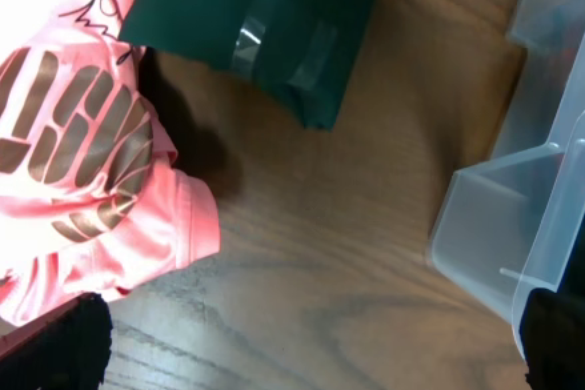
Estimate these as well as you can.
### How far forward until the jaws are level with the pink printed shirt at (36, 148)? (in mm)
116 mm in the pointing direction.

### If I wanted my jaws lined up with the pink printed shirt at (36, 148), how far would I slide sideways? (in mm)
Something like 129 mm to the left.

